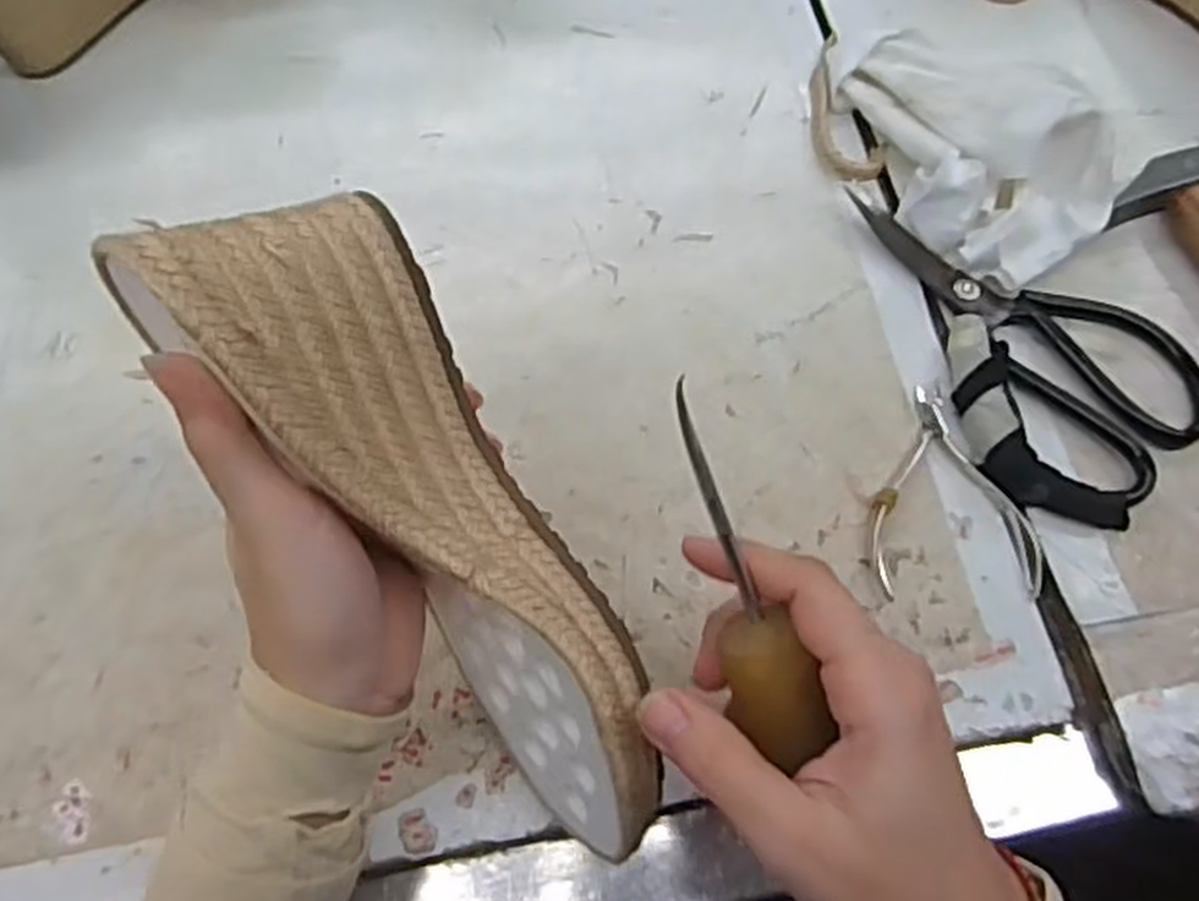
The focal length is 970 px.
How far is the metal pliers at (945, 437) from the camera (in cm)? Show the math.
Edge pixels: (916, 386), (1037, 597)
Actual size parallel to the image plane ≈ 10.7 cm
Size in the image = √((1037 - 916)² + (597 - 386)²) = 243 px
Depth = focal length × actual size / size in the image = 970 × 10.7 / 243 = 42.7 cm
